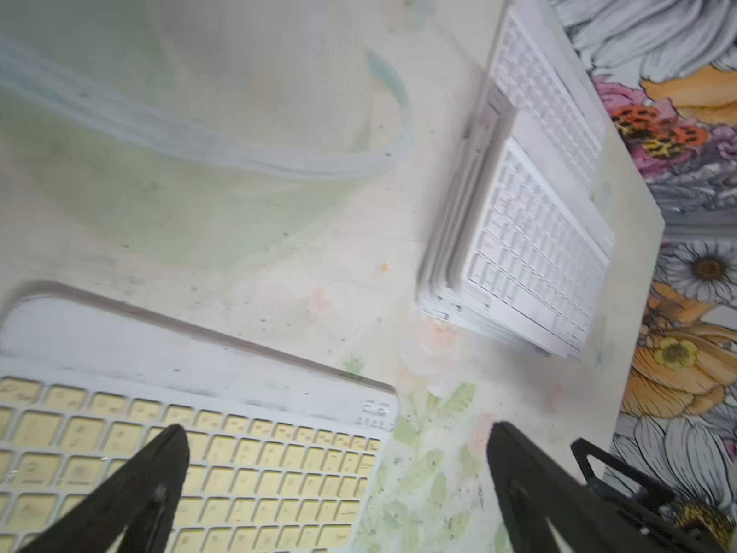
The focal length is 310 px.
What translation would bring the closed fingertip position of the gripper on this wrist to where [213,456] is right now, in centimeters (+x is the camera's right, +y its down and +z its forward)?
(-8.3, 5.0, 8.0)

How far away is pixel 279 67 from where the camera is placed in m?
0.170

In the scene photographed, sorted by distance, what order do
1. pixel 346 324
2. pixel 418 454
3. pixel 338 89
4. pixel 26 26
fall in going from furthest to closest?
pixel 418 454, pixel 346 324, pixel 338 89, pixel 26 26

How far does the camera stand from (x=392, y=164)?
0.752 feet

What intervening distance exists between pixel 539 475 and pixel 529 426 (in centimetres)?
39.8

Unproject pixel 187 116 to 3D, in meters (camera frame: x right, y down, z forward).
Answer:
(-0.091, -0.075, 0.146)

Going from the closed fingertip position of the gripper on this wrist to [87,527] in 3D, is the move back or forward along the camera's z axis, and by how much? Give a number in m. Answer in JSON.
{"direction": "back", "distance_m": 0.040}

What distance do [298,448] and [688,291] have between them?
83.1 cm

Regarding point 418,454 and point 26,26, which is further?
point 418,454

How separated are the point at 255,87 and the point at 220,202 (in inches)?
2.47

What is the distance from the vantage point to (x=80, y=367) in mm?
133

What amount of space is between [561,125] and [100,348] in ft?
1.487

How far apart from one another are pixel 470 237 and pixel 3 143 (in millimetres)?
254

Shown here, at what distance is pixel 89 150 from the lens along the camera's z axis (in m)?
0.125

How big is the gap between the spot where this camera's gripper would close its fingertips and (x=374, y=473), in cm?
19.4

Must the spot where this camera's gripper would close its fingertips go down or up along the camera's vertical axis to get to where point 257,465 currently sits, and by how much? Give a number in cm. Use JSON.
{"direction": "down", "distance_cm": 6.5}

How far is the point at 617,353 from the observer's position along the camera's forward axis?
588 mm

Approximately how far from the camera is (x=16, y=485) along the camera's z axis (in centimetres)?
12.4

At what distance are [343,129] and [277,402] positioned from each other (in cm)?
17.1

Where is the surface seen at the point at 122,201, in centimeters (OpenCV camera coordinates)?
(-11.6, -3.3, 13.5)

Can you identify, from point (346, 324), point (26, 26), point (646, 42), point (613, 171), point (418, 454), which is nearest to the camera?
point (26, 26)

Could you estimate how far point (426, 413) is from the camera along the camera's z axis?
293 mm

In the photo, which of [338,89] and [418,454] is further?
[418,454]

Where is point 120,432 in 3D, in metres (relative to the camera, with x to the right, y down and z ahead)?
(-0.124, 0.073, 0.146)

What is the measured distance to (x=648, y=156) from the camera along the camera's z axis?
554 mm

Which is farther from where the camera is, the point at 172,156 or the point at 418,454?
the point at 418,454

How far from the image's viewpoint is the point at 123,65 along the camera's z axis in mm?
128
